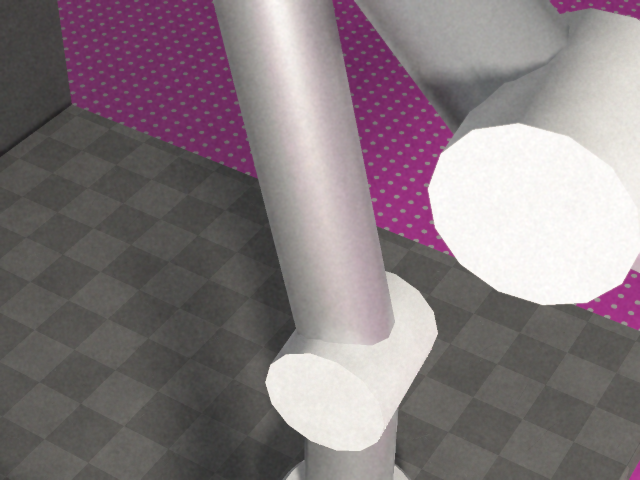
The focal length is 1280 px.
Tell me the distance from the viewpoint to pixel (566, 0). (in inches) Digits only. 120.7
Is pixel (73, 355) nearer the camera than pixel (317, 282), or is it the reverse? pixel (317, 282)
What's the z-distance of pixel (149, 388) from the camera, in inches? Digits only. 44.3
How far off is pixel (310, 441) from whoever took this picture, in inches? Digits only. 36.1
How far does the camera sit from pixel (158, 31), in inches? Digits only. 115.8
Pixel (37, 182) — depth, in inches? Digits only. 53.0
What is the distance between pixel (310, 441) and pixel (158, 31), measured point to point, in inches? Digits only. 84.6
